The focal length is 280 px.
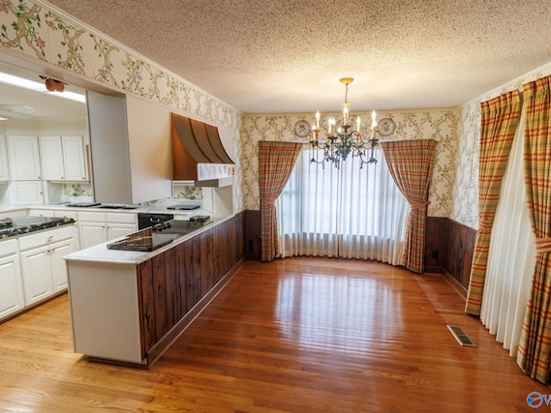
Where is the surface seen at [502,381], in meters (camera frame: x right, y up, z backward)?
(1.78, -1.38, -2.20)

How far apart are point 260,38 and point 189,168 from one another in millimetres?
1419

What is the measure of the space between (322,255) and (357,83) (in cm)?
312

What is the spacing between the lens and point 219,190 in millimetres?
4447

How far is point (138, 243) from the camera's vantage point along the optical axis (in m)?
2.58

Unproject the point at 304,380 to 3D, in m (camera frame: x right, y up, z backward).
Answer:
(0.23, -1.38, -2.21)

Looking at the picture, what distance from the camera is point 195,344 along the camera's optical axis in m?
2.67

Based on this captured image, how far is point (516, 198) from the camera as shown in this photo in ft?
8.48

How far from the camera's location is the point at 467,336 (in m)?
2.81

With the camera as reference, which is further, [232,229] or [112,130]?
[232,229]

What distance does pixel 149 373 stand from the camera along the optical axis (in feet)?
7.48

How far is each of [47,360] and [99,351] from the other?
0.47m

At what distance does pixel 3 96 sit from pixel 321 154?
435cm

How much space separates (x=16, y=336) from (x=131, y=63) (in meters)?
2.85

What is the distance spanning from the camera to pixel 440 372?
7.48ft

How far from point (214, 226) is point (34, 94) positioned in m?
2.54

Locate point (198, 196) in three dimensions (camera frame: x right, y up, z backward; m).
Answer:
(-1.35, 0.17, -4.89)

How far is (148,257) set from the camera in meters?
2.35

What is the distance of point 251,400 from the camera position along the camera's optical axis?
6.60 ft

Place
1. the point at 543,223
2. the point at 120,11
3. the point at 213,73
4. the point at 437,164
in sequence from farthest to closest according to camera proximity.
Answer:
the point at 437,164, the point at 213,73, the point at 543,223, the point at 120,11

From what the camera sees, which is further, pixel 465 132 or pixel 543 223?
pixel 465 132

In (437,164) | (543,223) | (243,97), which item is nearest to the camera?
(543,223)

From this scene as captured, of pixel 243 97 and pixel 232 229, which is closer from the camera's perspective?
pixel 243 97
